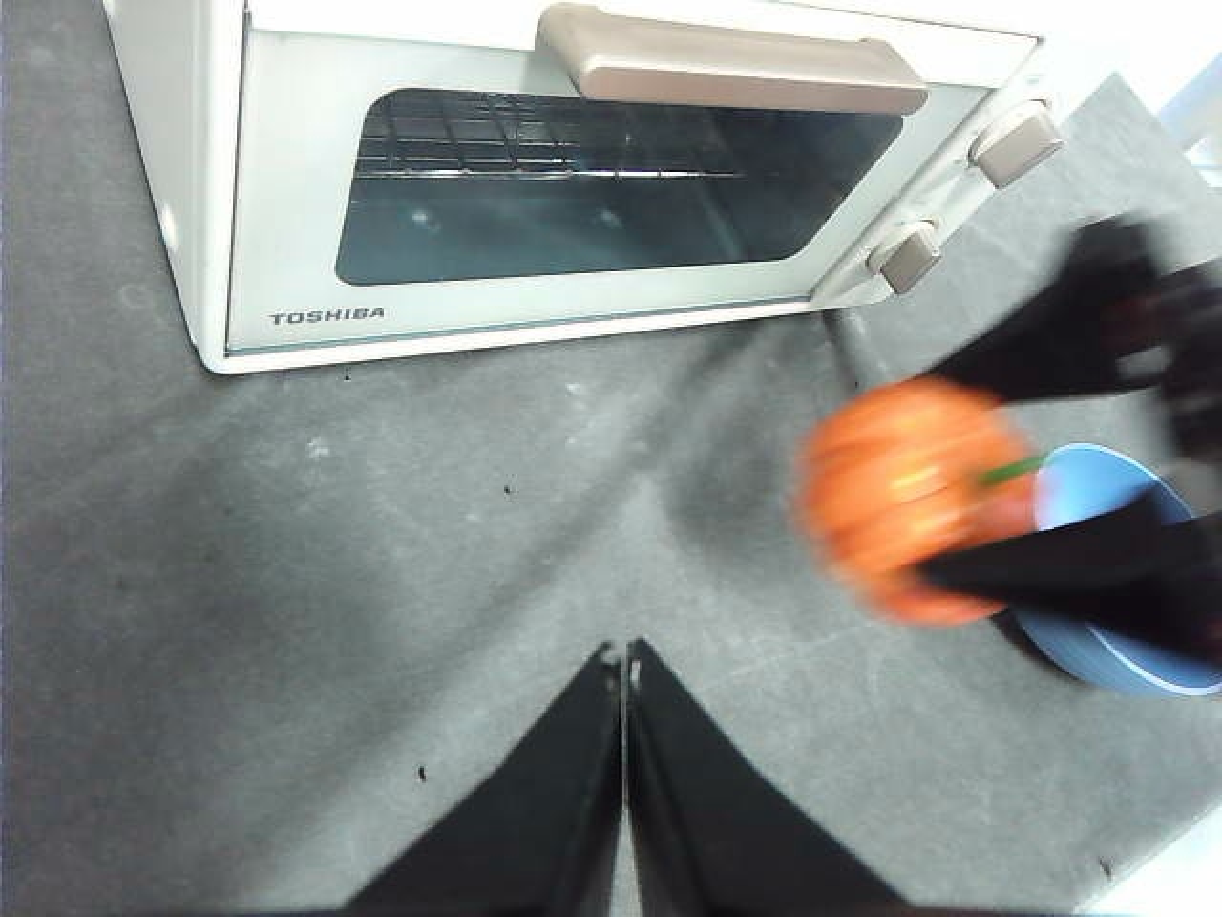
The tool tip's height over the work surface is 21.2 centimetres.
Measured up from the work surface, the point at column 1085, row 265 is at 18.6 centimetres.
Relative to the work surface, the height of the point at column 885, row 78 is 19.3 centimetres.
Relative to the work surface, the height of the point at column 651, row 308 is 3.7 centimetres.
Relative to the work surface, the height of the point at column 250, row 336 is 4.3 centimetres.
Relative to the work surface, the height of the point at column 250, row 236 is 9.7 centimetres.
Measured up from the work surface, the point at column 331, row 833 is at 0.0 centimetres.
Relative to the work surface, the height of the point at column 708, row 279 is 5.5 centimetres.
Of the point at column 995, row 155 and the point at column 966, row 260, the point at column 995, row 155 is higher.
